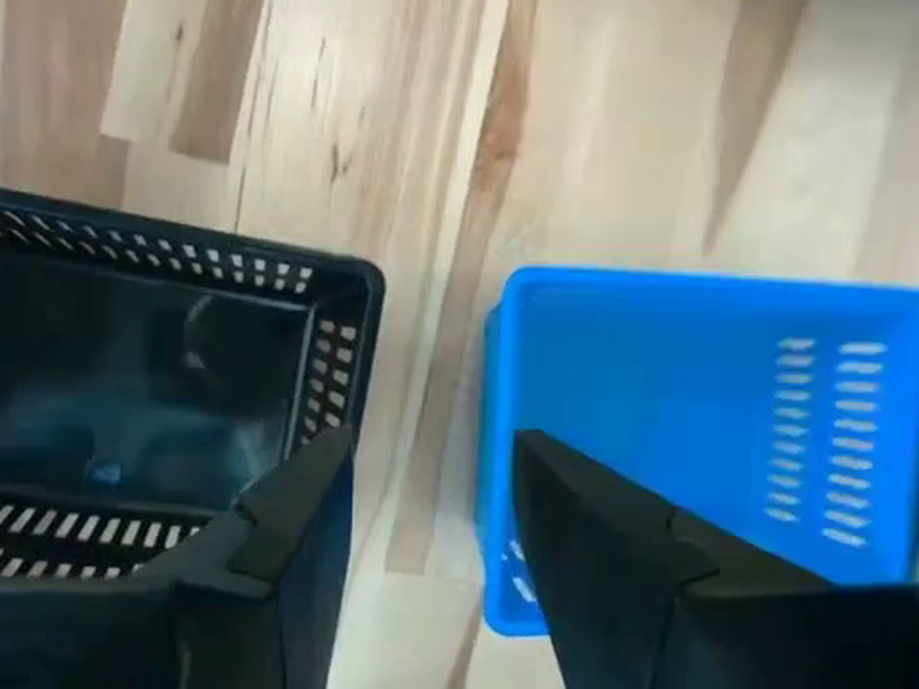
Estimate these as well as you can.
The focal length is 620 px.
If someone accidentally deleted half the image and the part of the black basket located at (77,364) survived, which half went, right or left? Answer: right
Suppose a fan blew on the blue basket located at (711,422) from the side that faces the centre of the picture. Which way would it get pushed, left or right? Answer: right
If the camera pans right, does the blue basket located at (711,422) leave the frame later or earlier than whatever is at the centre right now? Answer: later
